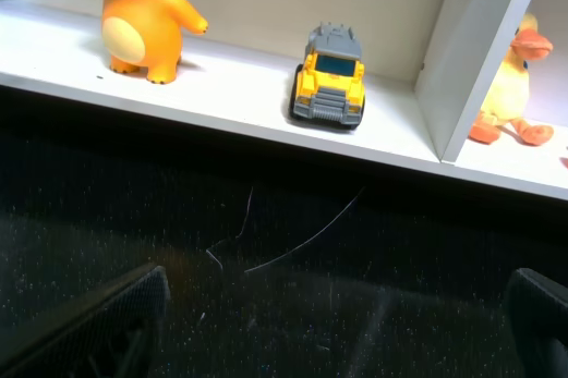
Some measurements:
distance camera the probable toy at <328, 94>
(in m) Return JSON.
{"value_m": 0.287}
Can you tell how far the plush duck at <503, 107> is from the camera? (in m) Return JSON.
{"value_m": 0.353}
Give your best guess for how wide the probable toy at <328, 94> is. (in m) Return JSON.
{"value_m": 0.056}
